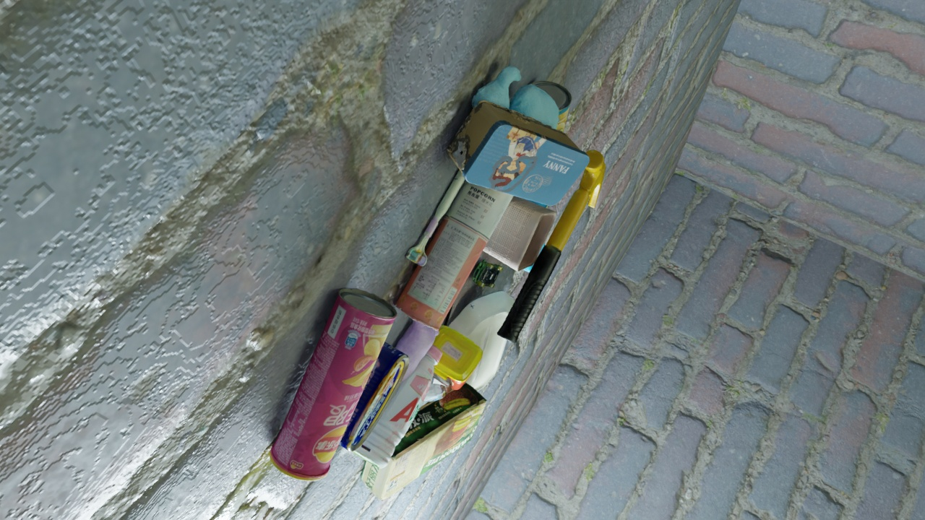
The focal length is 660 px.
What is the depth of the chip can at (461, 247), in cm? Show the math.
Edge pixels: (488, 188), (414, 321)
True size across the line of sight ≈ 20.3 cm
Size in the image = √((488 - 414)² + (321 - 188)²) = 152 px
Depth = focal length × true size / size in the image = 660 × 20.3 / 152 = 88.1 cm
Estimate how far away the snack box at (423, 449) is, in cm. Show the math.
Edge pixels: (364, 483), (483, 397)
True size across the line of sight ≈ 25.9 cm
Size in the image = √((483 - 364)² + (483 - 397)²) = 147 px
Depth = focal length × true size / size in the image = 660 × 25.9 / 147 = 116.3 cm
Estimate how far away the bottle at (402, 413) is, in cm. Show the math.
Edge pixels: (440, 352), (366, 461)
True size across the line of sight ≈ 20.1 cm
Size in the image = √((440 - 366)² + (461 - 352)²) = 132 px
Depth = focal length × true size / size in the image = 660 × 20.1 / 132 = 100.5 cm
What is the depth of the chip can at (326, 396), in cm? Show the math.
Edge pixels: (371, 293), (291, 477)
True size across the line of sight ≈ 22.4 cm
Size in the image = √((371 - 291)² + (477 - 293)²) = 201 px
Depth = focal length × true size / size in the image = 660 × 22.4 / 201 = 73.6 cm
